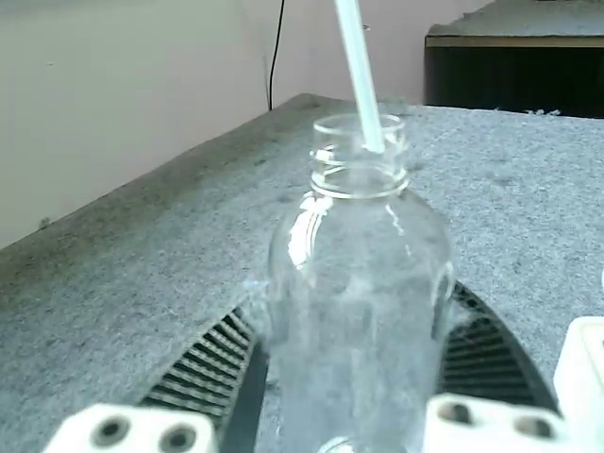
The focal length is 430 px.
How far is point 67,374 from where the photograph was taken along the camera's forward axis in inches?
11.16

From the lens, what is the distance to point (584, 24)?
39.16 inches

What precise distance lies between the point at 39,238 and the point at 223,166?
0.216 metres

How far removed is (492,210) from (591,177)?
0.112m

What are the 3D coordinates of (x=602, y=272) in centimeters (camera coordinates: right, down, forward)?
(20.9, 3.3, 29.7)

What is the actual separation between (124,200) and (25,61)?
16.6cm

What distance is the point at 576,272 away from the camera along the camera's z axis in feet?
0.987

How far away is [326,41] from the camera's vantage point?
31.11 inches

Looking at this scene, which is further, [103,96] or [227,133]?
[227,133]

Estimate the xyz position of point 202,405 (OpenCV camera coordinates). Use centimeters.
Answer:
(-2.0, 3.6, 8.6)

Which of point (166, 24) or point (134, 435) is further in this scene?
point (166, 24)

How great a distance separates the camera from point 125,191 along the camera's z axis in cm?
51.3

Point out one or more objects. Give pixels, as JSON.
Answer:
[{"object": "bottle", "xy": [359, 284]}]

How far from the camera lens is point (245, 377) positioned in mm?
97

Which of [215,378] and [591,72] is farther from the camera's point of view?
[591,72]

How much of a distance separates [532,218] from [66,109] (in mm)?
472

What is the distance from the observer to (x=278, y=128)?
631mm

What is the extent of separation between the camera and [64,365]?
290mm
